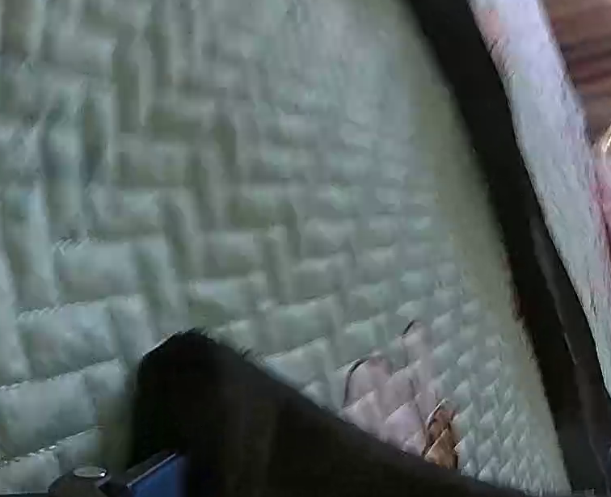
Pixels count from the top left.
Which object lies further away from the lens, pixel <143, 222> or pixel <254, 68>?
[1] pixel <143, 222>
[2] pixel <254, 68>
[2] pixel <254, 68>
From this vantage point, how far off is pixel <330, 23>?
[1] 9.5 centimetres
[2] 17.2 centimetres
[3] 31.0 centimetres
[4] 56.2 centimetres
[3] 31.0 centimetres
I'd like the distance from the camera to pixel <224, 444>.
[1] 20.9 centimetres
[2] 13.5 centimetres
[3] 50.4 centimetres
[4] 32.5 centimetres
[2] 13.5 centimetres
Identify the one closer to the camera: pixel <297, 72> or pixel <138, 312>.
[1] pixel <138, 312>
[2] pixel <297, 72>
[1] pixel <138, 312>
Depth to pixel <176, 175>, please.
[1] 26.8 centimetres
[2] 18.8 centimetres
[2] 18.8 centimetres
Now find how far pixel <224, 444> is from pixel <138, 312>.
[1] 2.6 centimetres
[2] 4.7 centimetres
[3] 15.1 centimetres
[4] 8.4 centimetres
[2] 4.7 centimetres
